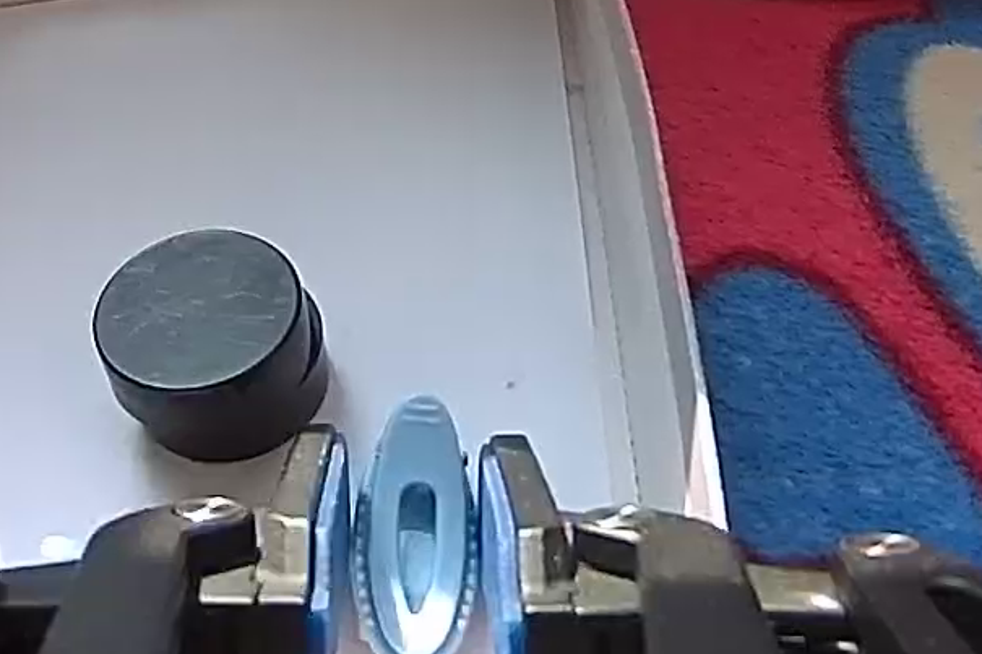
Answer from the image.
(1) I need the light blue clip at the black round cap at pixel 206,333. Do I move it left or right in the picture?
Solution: left
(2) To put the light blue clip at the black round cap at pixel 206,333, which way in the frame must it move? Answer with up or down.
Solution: up
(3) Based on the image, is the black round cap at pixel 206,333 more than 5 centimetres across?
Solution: Nope.
